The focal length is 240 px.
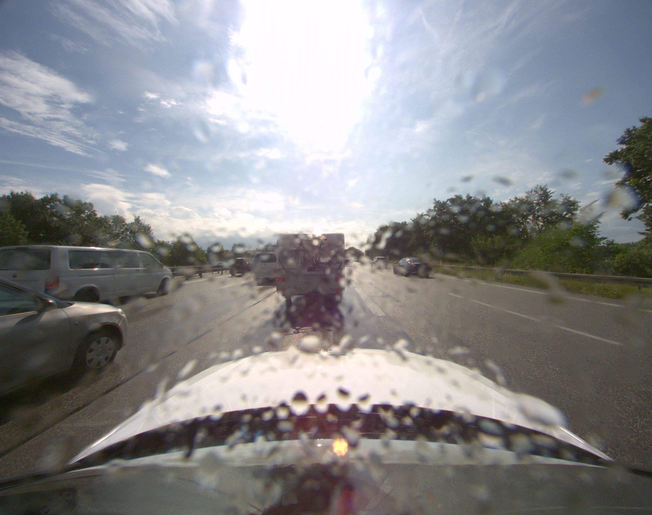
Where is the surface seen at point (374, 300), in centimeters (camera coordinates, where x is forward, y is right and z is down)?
(856, 154, 152)

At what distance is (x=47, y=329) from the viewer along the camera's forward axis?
265 centimetres

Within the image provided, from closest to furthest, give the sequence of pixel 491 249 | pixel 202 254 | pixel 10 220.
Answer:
pixel 491 249 < pixel 10 220 < pixel 202 254

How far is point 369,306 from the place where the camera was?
741 cm

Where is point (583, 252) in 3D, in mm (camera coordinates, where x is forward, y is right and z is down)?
(13923, 14425, -217)

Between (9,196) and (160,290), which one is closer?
(160,290)

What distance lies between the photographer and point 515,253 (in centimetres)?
2030

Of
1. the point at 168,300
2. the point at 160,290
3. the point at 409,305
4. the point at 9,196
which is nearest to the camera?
the point at 409,305

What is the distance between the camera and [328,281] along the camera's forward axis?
7.46 meters

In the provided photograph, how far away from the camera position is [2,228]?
26511 millimetres

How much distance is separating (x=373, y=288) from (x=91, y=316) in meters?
10.5

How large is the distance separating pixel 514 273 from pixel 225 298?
15.8 m

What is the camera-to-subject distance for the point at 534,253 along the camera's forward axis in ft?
50.4

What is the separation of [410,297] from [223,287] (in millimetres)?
9707

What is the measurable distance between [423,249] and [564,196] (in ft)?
62.9

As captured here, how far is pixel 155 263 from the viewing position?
10066mm

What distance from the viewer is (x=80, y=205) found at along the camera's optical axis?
3875 cm

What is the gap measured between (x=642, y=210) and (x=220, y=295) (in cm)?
2351

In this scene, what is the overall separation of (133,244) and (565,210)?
212 ft

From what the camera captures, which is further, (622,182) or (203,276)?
(203,276)

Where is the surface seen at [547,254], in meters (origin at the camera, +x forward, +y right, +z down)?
(15.02, 13.37, -0.13)

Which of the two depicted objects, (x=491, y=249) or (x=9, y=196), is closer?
(x=491, y=249)

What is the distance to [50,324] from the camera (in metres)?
2.72
